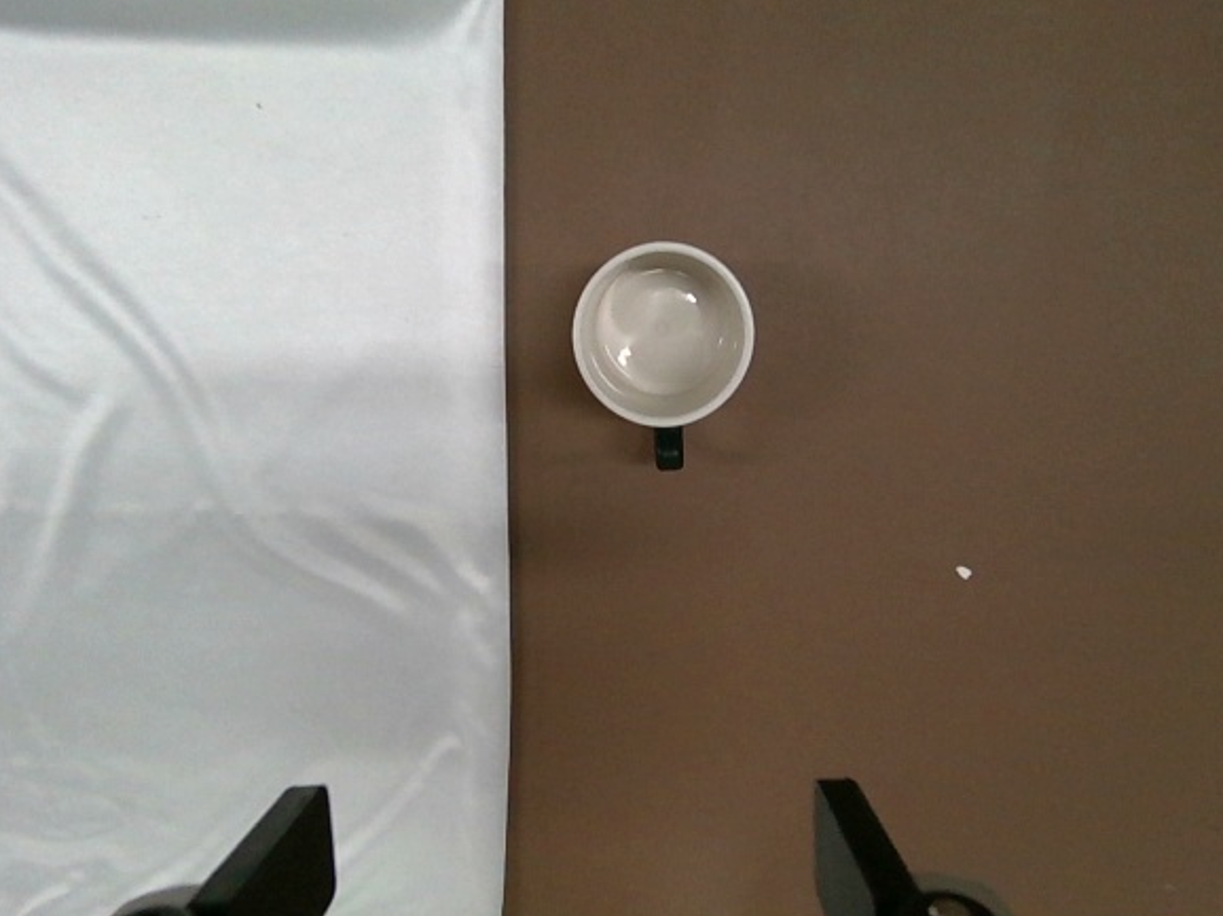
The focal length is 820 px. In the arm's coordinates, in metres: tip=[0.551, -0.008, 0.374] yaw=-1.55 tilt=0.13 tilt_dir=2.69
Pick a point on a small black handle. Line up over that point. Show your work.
Small black handle: at (669, 441)
Where the gripper would land: (642, 451)
Gap right in the image ≈ 0.017 m
Gap up in the image ≈ 0.017 m
Image right, in the arm's axes = (cos(yaw), sin(yaw)) = (cos(-1.55), sin(-1.55)) = (0.021, -1.000)
Image up, in the arm's axes = (-sin(yaw), cos(yaw)) = (1.000, 0.021)
Move = gap right × image right + gap up × image up = 0.017 × (0.021, -1.000) + 0.017 × (1.000, 0.021) = (0.017, -0.017) m
New position = tip + move = (0.551, -0.008) + (0.017, -0.017) = (0.568, -0.025) m
Length of the move = √(0.017² + (-0.017)²) = 0.024 m
Lined up to begin with (within 0.02 m)? 0.024 ≥ 0.02, so no
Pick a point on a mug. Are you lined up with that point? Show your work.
Mug: at (663, 324)
Where the gripper would land: (642, 451)
Gap right in the image ≈ 0.014 m
Gap up in the image ≈ 0.081 m
Image right, in the arm's axes = (cos(yaw), sin(yaw)) = (cos(-1.55), sin(-1.55)) = (0.021, -1.000)
Image up, in the arm's axes = (-sin(yaw), cos(yaw)) = (1.000, 0.021)
Move = gap right × image right + gap up × image up = 0.014 × (0.021, -1.000) + 0.081 × (1.000, 0.021) = (0.081, -0.012) m
New position = tip + move = (0.551, -0.008) + (0.081, -0.012) = (0.632, -0.020) m
Length of the move = √(0.081² + (-0.012)²) = 0.082 m
Lined up (within 0.02 m)? 0.082 ≥ 0.02, so no
